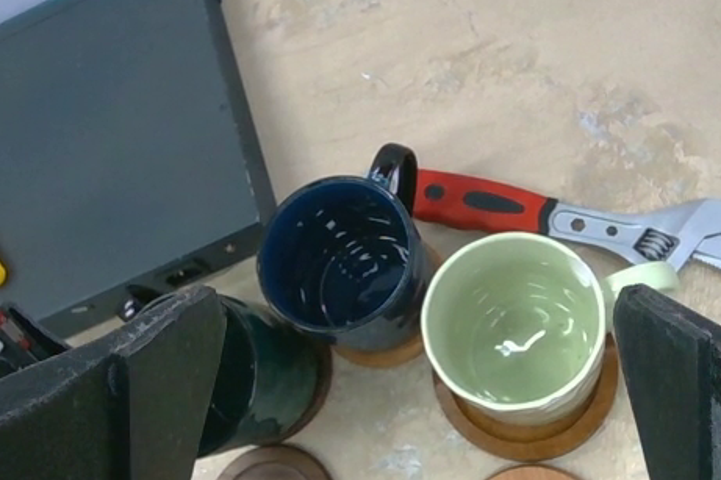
To put the tan coaster located at [516, 443] at the image centre by turning the camera, should the camera turn left or right? Right
If you stood in front of the camera, facing it, which way, left or right, would you turn your head to look straight at the tan coaster located at [516, 443]? Left
